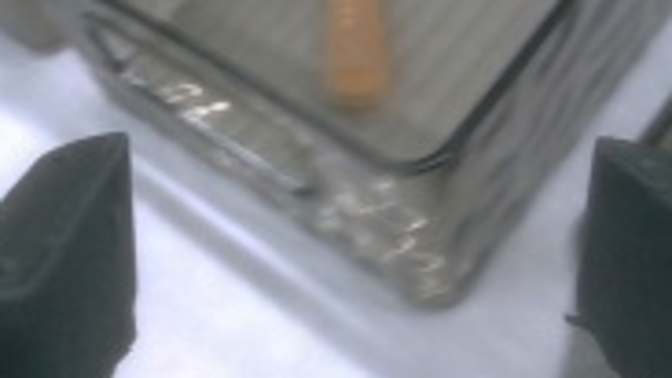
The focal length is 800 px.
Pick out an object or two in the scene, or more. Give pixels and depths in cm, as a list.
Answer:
- wooden spoon (347, 5): 26.0 cm

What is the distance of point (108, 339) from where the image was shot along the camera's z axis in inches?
3.34

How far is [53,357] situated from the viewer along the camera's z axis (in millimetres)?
68

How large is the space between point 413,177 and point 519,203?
73mm

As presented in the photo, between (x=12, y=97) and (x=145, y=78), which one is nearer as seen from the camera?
(x=145, y=78)

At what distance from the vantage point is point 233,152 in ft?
0.74

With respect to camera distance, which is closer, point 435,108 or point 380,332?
point 380,332

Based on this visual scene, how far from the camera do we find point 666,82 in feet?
0.80

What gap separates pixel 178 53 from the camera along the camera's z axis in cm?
18.6

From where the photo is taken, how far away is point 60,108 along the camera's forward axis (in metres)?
0.28

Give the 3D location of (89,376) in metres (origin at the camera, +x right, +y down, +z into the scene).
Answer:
(-0.024, 0.018, 0.079)

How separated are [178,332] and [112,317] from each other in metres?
0.15

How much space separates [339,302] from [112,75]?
0.327ft

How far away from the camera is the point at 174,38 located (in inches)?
7.19

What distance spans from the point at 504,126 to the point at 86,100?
0.17 metres

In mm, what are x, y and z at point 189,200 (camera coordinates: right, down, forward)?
(-47, 3, 252)

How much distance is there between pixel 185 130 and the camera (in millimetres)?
241

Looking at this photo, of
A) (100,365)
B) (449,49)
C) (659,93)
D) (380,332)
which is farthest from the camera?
(449,49)
